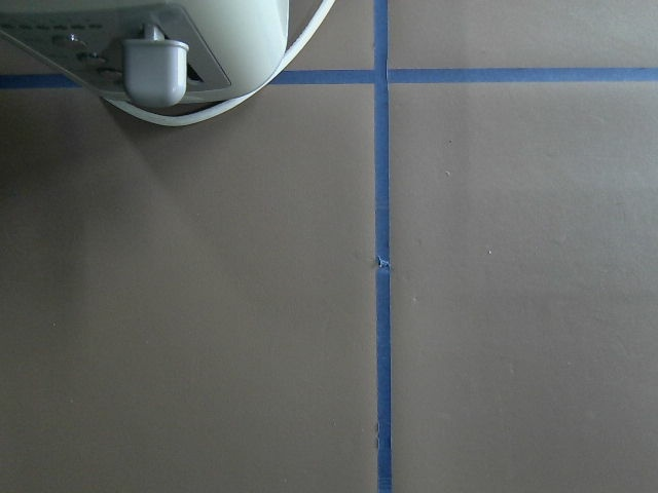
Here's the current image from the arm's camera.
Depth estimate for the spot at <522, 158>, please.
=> approximately 34.0 cm
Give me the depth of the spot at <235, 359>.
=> approximately 34.1 cm
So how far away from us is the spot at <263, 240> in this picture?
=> approximately 34.0 cm
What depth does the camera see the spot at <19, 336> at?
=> approximately 34.0 cm
